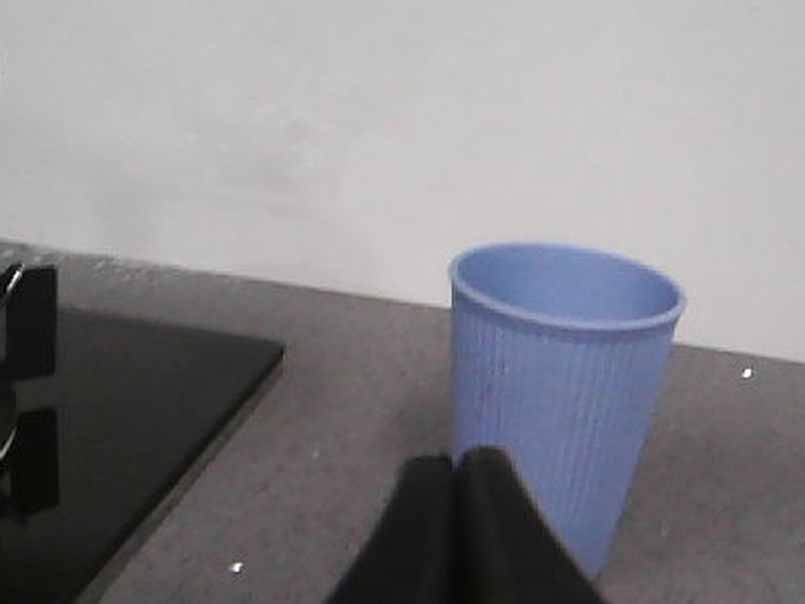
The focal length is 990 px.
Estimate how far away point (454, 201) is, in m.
0.585
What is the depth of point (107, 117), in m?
0.598
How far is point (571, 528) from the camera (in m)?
0.334
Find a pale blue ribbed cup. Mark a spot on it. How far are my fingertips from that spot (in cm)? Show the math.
Where the fingertips would meet: pixel (476, 526), depth ~ 11.7 cm
Pale blue ribbed cup: pixel (563, 328), depth ~ 30.1 cm
Forward = object depth - fingertip depth = 30.1 - 11.7 = 18.4 cm
Right of the fingertips ~ 3.1 cm
Down from the fingertips ~ -1.0 cm
Total distance = sqrt(forward**2 + right**2 + down**2) = sqrt(18.4**2 + 3.1**2 + (-1.0)**2) = 18.7 cm
